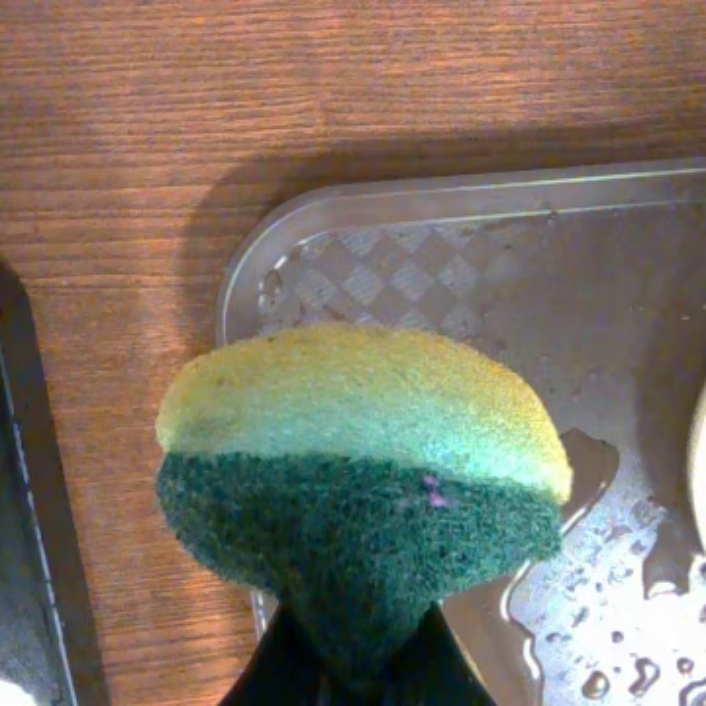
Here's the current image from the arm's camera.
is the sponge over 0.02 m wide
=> yes
